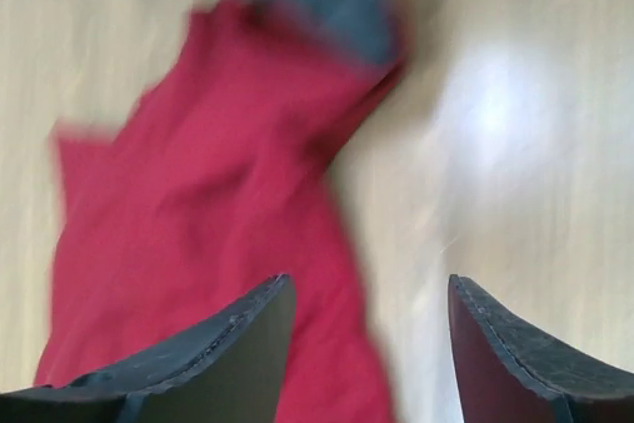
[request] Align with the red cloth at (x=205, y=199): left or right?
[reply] The side of the gripper that the red cloth at (x=205, y=199) is on is the left.
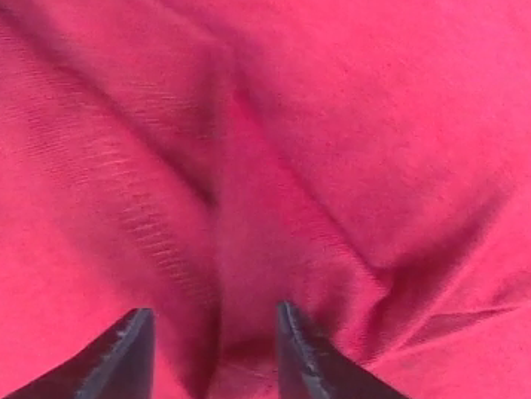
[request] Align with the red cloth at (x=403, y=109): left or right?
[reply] The side of the gripper that the red cloth at (x=403, y=109) is on is the right.
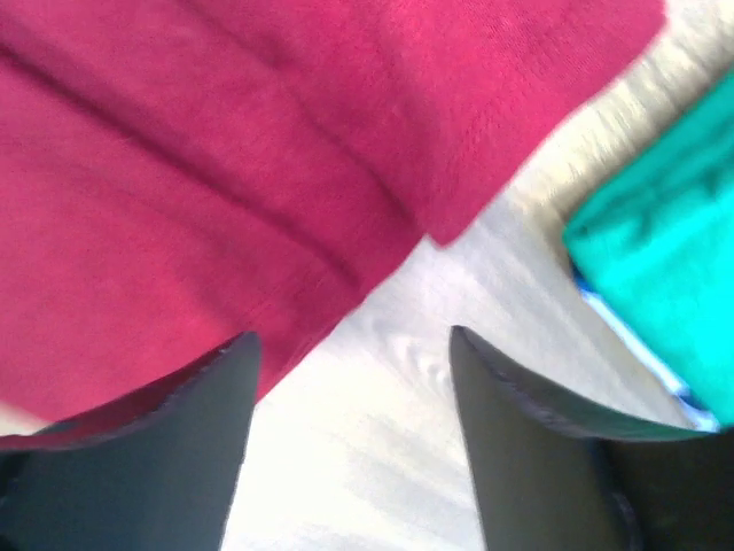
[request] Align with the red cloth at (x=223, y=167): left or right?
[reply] The side of the gripper that the red cloth at (x=223, y=167) is on is the left.
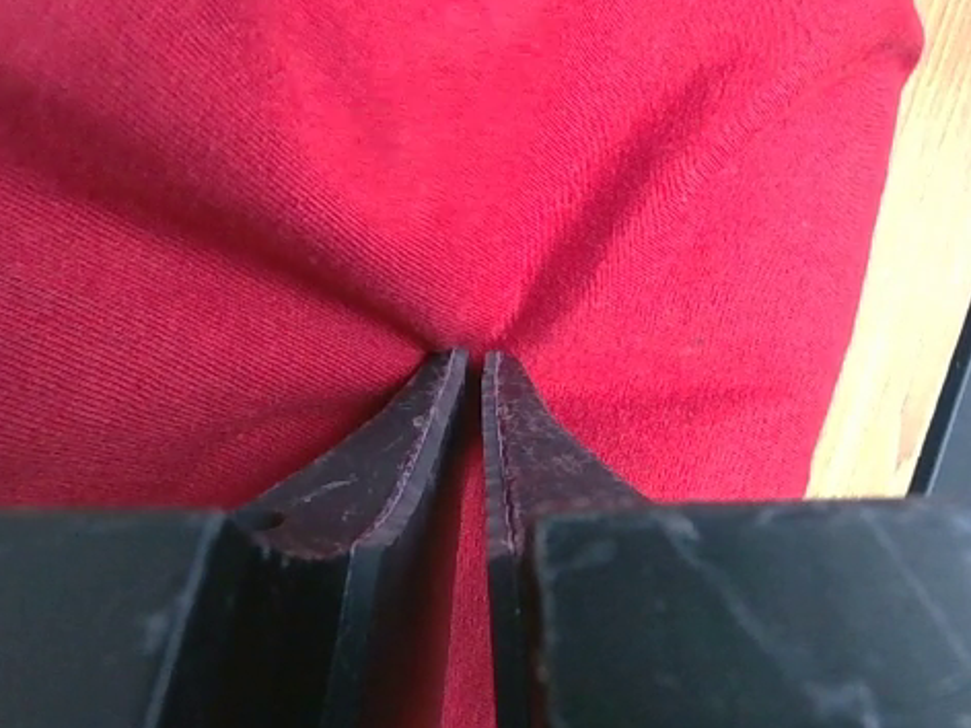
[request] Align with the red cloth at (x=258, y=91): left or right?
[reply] The side of the gripper that the red cloth at (x=258, y=91) is on is the left.
